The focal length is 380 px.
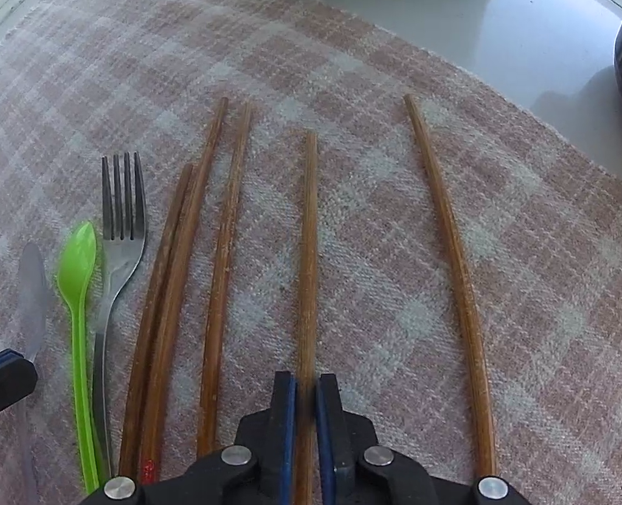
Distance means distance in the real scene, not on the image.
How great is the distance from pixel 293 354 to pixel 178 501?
76 mm

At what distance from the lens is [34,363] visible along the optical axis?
143mm

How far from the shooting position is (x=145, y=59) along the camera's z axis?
185mm

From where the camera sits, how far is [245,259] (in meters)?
0.141

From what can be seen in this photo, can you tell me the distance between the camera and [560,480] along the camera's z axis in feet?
0.325

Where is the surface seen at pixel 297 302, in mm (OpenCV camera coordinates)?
(-5, 18, 133)

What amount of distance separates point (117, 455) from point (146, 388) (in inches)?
1.41

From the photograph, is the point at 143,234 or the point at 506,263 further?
the point at 143,234

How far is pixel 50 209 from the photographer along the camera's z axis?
0.544 feet

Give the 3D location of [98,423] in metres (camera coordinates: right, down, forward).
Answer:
(-0.091, 0.071, 0.129)

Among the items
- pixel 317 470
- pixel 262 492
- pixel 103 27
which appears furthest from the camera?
pixel 103 27

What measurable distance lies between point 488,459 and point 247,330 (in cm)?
10.0

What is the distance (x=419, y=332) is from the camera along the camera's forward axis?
0.124 meters

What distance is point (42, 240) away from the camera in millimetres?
161

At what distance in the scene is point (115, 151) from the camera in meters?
0.168

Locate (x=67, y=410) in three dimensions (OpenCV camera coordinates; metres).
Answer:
(-0.112, 0.070, 0.134)

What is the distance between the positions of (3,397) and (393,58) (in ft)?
0.768

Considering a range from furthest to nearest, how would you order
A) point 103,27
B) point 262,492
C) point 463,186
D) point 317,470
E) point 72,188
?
1. point 103,27
2. point 72,188
3. point 463,186
4. point 317,470
5. point 262,492

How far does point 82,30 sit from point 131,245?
213mm

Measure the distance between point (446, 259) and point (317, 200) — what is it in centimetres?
5.3

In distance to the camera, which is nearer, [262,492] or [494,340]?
[262,492]

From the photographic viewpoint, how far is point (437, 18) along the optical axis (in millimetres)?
168
